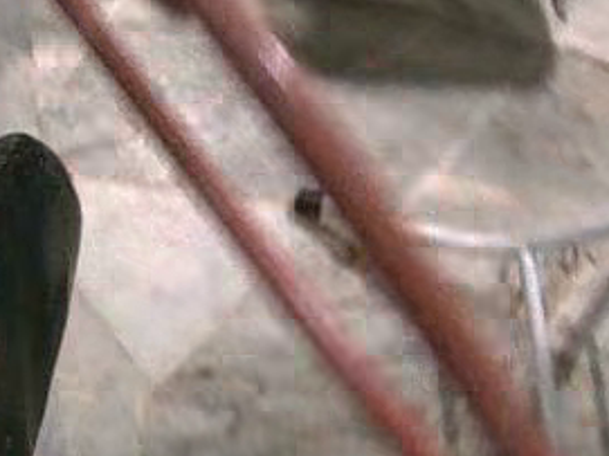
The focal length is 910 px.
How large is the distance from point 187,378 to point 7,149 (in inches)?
30.90

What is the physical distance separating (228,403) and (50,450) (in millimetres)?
170

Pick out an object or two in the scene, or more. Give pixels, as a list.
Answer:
- hanger (252, 79)

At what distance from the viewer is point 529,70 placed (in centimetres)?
119.6

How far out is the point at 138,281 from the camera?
0.866m

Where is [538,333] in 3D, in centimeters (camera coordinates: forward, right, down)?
(89.2, 22.6, 10.2)

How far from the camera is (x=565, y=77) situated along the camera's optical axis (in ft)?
4.015

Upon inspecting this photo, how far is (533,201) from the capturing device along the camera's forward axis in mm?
1128

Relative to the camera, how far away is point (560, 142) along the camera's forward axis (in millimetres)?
1181

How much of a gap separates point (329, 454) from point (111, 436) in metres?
0.217

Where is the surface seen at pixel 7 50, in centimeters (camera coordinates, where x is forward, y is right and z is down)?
(88.0, -28.9, -17.2)

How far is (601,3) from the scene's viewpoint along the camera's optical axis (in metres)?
1.312

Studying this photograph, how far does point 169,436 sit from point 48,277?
2.535 ft

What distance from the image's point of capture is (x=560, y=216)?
1.143m

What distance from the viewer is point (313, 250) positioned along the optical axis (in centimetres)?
96.4
